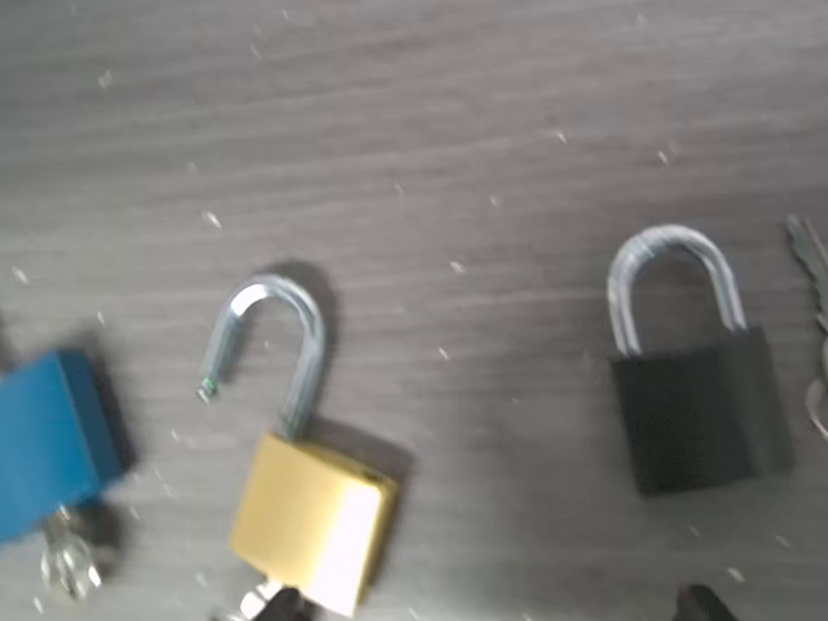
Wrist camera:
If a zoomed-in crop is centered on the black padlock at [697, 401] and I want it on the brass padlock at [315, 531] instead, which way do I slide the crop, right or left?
Left
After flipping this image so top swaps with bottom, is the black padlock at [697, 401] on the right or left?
Right
